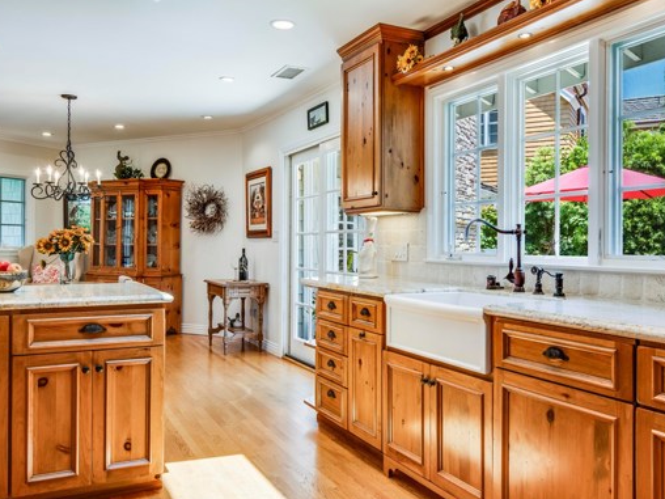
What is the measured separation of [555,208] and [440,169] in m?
0.88

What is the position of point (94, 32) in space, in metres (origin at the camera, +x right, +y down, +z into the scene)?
(-1.54, -1.41, 3.63)

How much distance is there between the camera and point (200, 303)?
697 centimetres

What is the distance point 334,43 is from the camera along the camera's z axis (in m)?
3.78

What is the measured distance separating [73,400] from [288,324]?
3.24 metres

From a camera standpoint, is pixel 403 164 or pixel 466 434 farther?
pixel 403 164

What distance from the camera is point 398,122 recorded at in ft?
11.2

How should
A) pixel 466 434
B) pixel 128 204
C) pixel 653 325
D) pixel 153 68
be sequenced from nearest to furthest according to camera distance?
pixel 653 325, pixel 466 434, pixel 153 68, pixel 128 204

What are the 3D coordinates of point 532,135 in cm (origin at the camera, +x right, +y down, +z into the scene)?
(104, -60, 281)

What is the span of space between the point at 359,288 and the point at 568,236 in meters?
1.10

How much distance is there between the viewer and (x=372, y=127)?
3413mm

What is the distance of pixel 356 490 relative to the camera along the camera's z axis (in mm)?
2564

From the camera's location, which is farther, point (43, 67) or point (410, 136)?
point (43, 67)

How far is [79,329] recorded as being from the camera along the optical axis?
244 cm

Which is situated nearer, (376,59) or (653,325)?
(653,325)

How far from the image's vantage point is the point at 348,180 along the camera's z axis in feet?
12.2

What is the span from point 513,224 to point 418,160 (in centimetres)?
85

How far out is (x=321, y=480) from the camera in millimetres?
2688

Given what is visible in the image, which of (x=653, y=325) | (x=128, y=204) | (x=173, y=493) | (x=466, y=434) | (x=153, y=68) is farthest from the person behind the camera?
(x=128, y=204)

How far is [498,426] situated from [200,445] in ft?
6.06

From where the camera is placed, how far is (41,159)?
7656mm

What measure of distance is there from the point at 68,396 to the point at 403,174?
2178mm

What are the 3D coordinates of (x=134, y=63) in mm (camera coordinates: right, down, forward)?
(-1510, -1421, 4261)
